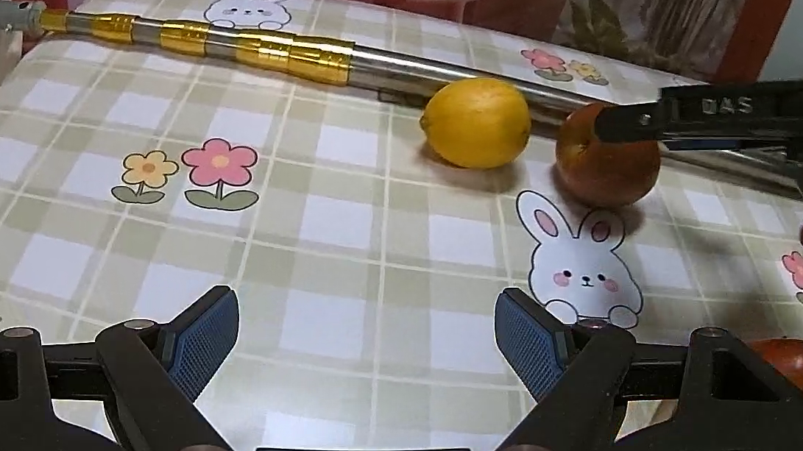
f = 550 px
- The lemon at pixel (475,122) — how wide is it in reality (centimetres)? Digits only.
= 6
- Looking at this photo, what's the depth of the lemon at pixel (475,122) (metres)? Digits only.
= 0.30
